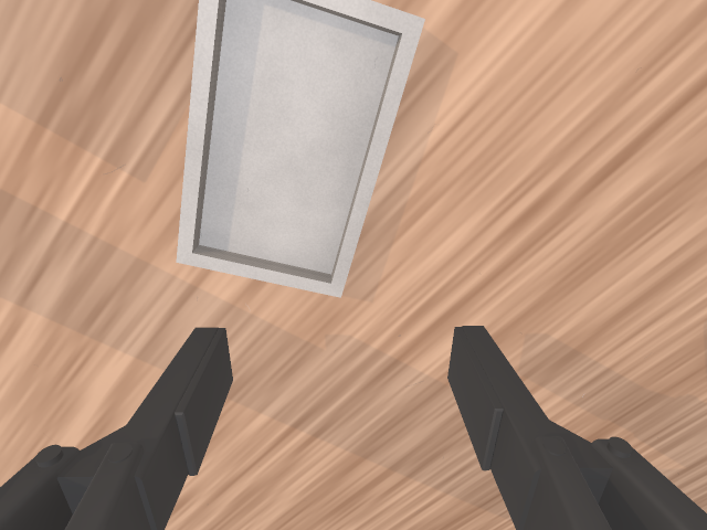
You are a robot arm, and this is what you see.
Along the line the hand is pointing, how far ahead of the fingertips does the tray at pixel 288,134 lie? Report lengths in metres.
0.030 m
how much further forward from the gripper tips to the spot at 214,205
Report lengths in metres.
0.030 m
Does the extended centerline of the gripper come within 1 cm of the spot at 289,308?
No
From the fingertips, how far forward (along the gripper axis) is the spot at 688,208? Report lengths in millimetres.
36 mm
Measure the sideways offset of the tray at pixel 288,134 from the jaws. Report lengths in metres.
0.018 m to the left
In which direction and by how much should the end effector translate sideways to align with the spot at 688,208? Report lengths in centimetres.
14.4 cm to the right
